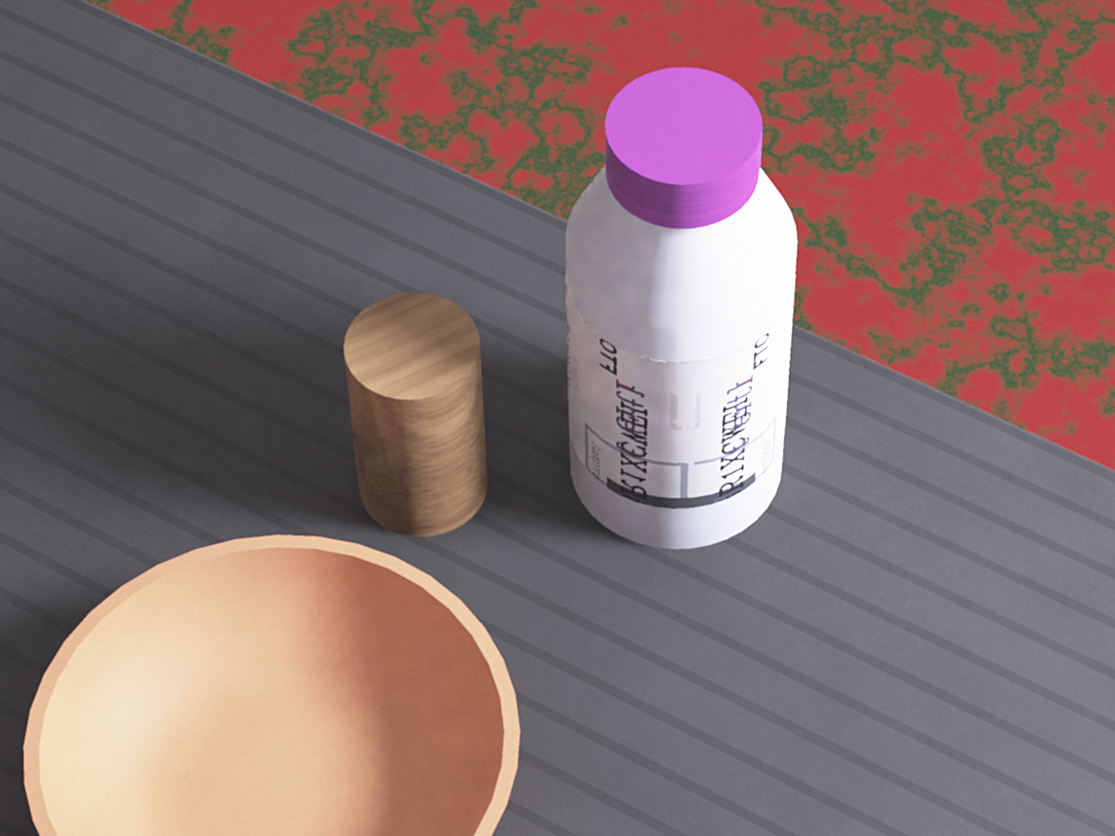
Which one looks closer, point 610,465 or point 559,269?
point 610,465

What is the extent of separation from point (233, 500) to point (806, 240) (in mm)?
1169

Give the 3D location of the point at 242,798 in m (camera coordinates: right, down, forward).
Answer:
(-0.063, 0.077, 0.662)

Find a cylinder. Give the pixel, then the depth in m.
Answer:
(417, 413), 0.670 m

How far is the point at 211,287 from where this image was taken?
747mm

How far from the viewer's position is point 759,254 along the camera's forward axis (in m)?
0.641

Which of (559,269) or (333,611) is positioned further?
(559,269)

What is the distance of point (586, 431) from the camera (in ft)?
2.249

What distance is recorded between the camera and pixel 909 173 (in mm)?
1884

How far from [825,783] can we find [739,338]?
94mm

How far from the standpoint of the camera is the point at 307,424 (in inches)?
28.48

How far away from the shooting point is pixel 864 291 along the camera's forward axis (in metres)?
1.833

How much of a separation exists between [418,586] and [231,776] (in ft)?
0.177

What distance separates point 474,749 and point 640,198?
117 mm

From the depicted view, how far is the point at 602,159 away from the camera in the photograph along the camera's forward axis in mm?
1894

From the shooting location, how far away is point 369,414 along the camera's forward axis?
26.58 inches

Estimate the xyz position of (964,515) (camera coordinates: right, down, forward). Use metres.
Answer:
(0.088, 0.021, 0.706)

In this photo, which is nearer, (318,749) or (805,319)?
(318,749)
